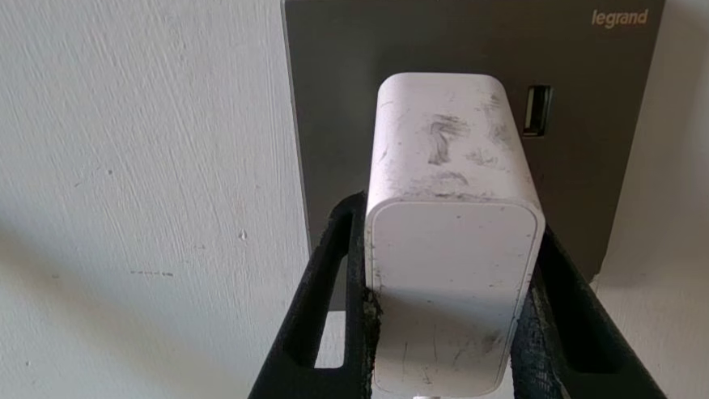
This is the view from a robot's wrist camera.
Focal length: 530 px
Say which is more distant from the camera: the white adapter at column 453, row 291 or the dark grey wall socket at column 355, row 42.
The dark grey wall socket lies farther out.
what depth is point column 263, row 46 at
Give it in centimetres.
Close to 13.2 cm.
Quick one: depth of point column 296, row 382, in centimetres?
The camera is 7.5 cm from point column 296, row 382.
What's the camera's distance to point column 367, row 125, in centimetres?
Close to 13.2 cm.
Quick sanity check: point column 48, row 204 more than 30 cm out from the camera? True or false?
false
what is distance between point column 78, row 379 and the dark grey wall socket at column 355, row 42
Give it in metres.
Straight line: 0.150 m.
